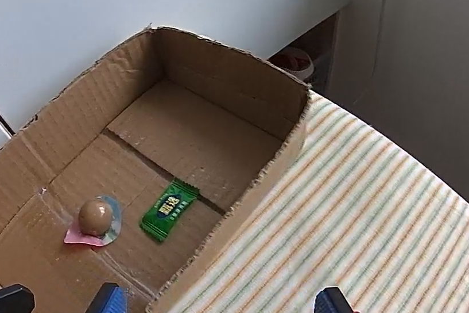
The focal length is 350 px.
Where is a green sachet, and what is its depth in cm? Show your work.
Position in the image: (170, 209)
Endpoints: (148, 236), (188, 184)
Apparent span = √((188 - 148)² + (236 - 184)²) = 66 px
Actual span ≈ 4.7 cm
Depth = focal length × actual span / apparent span = 350 × 4.7 / 66 = 24.9 cm
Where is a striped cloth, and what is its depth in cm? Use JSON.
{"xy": [415, 228], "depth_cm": 22.6}
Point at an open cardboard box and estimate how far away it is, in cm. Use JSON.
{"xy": [262, 182], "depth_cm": 19.5}
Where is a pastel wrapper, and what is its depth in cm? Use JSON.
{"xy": [95, 217], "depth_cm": 23.9}
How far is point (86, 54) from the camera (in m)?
0.282
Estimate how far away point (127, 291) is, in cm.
22.2
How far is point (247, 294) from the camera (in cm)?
22.1
